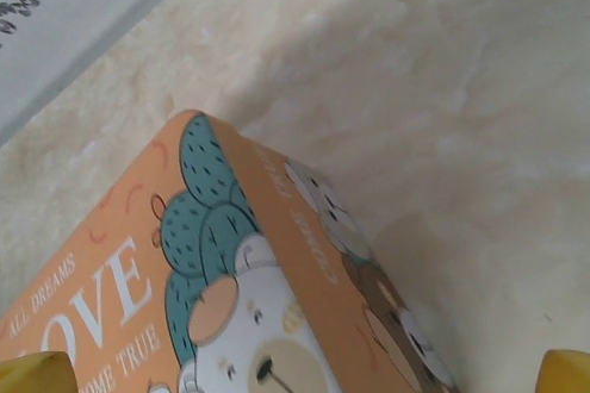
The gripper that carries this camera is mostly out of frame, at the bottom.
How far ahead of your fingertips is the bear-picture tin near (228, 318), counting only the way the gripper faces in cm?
about 3.0 cm

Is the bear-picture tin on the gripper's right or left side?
left

